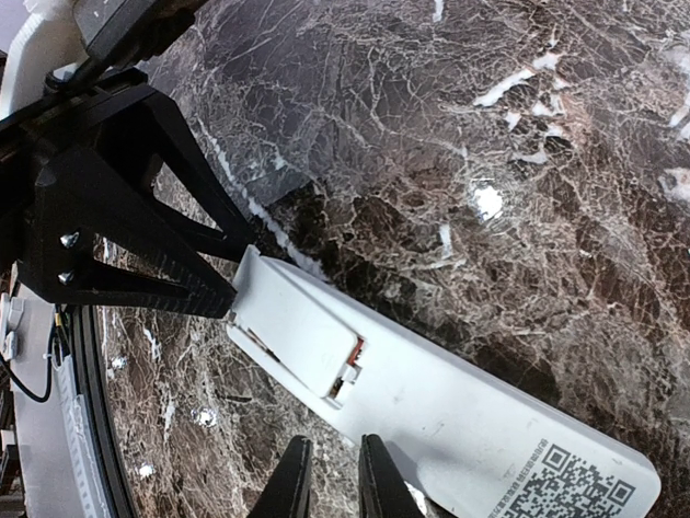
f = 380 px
Operator: If you measured from the camera, would the spot at (297, 113) or the spot at (556, 486) be closer?
Robot: That would be the spot at (556, 486).
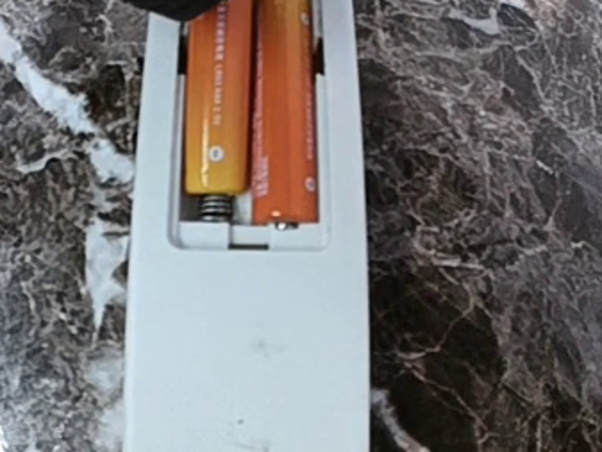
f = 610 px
Operator: If you measured from the camera, would the spot at (242, 381) or the spot at (456, 251) be closer?
Robot: That would be the spot at (242, 381).
